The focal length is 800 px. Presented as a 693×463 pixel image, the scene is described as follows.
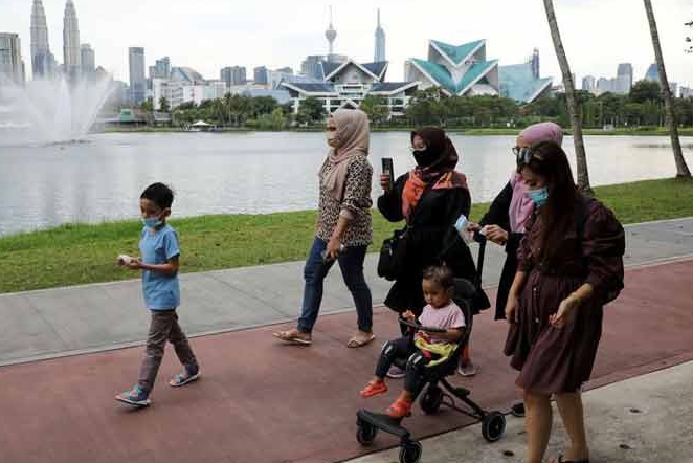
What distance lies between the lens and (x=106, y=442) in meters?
4.26

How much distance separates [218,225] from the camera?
14.3m

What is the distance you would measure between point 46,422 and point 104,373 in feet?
2.77

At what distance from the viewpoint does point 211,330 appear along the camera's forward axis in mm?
6384

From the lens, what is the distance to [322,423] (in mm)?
4522

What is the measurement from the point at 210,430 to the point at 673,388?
2940 mm

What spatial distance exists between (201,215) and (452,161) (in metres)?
13.9

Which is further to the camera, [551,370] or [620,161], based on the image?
[620,161]

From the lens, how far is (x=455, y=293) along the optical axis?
437cm

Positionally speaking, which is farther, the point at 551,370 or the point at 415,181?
the point at 415,181

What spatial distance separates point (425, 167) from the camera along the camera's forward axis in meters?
5.02

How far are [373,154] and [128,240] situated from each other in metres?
34.8

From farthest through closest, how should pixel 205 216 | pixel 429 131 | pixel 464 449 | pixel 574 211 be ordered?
pixel 205 216
pixel 429 131
pixel 464 449
pixel 574 211

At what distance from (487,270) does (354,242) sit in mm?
3664

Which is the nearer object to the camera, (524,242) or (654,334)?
(524,242)

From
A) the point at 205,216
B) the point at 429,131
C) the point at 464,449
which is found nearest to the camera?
the point at 464,449

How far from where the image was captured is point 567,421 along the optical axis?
3813 mm

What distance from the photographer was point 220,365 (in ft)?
18.2

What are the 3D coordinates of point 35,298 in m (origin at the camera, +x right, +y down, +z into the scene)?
(-2.89, 0.62, 7.36)

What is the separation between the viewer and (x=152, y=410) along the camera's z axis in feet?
15.5

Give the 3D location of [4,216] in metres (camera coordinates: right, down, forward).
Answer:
(-8.89, -0.39, 20.65)

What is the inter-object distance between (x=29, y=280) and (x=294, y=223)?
5991 mm

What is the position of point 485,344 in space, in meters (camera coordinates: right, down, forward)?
(1.06, 0.86, 6.11)
